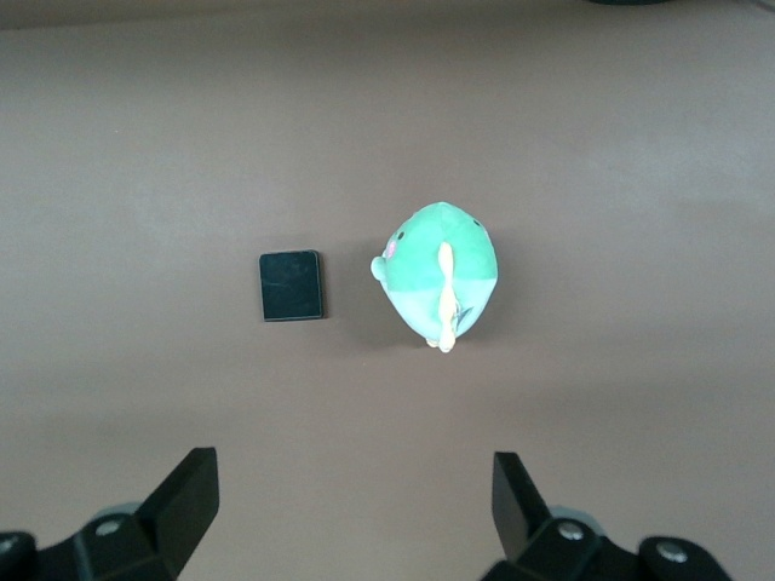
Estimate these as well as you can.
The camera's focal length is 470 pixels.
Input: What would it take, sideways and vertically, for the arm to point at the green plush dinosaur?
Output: 5.3 centimeters to the right / 5.4 centimeters up
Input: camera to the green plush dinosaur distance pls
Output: ~40.1 centimeters
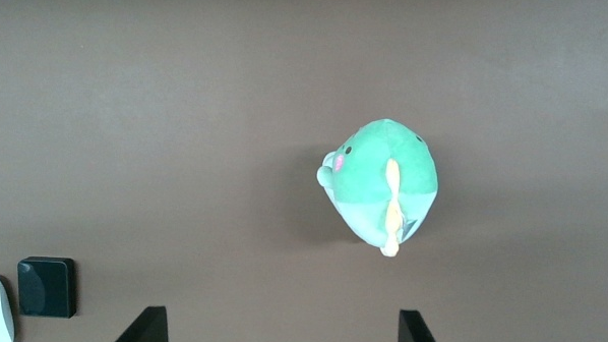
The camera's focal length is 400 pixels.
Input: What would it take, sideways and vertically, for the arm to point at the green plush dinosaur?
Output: 7.3 centimeters to the right / 3.3 centimeters up
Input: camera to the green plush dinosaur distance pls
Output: ~36.3 centimeters
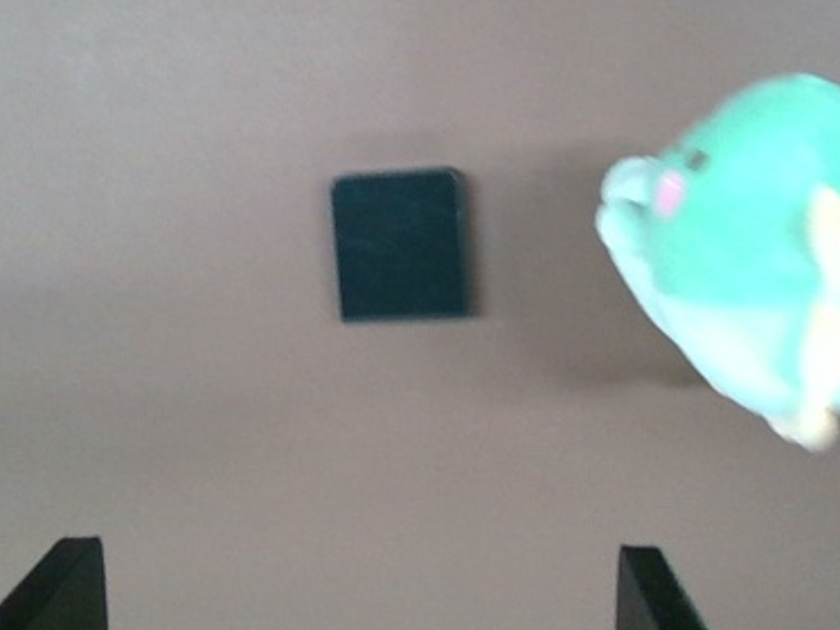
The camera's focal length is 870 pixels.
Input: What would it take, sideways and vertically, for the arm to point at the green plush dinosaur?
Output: 13.2 centimeters to the right / 4.8 centimeters up
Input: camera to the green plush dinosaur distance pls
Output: ~29.2 centimeters
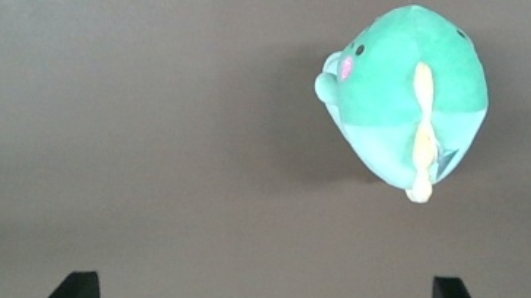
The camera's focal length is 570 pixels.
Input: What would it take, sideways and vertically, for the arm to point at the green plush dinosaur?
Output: 7.4 centimeters to the right / 3.1 centimeters up
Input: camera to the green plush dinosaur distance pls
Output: ~36.3 centimeters
